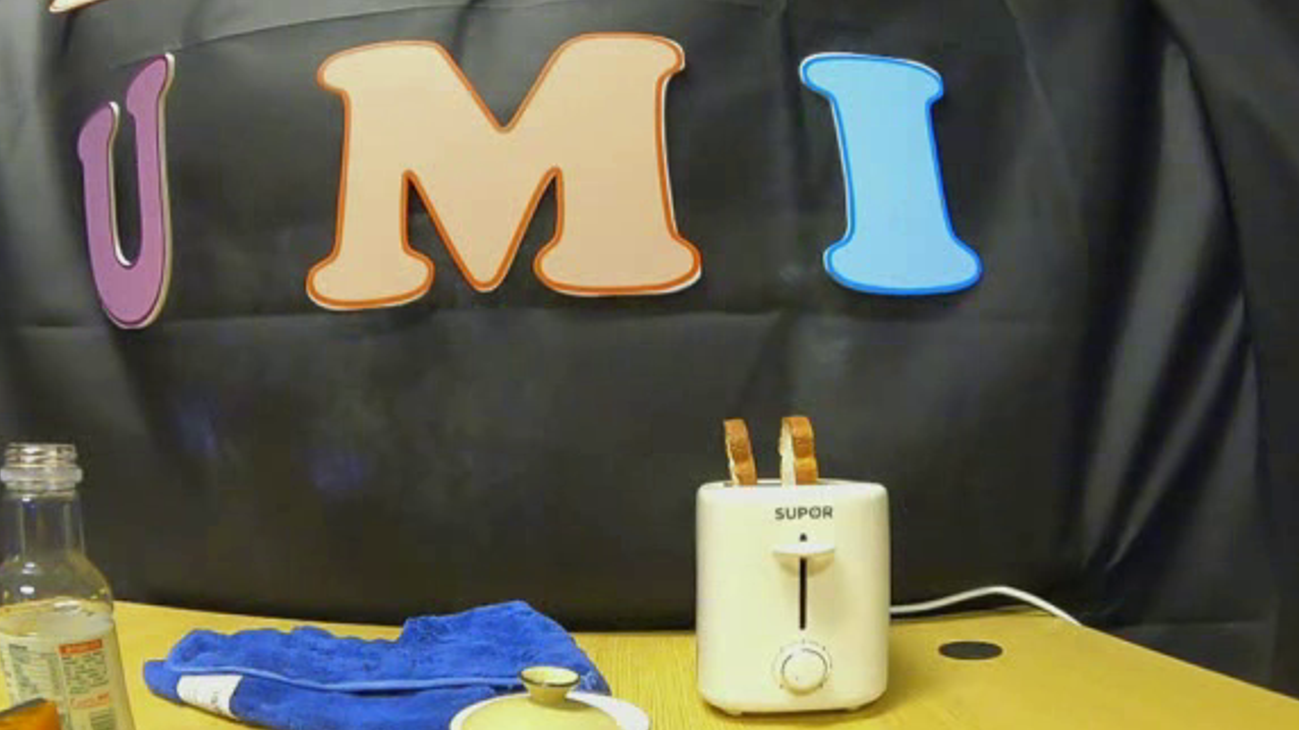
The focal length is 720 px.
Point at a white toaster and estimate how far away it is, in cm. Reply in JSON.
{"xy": [792, 540], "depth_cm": 44.3}
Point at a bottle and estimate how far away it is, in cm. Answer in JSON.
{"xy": [57, 642], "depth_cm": 24.2}
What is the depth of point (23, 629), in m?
0.234
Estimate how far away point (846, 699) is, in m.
0.441
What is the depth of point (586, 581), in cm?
71.0
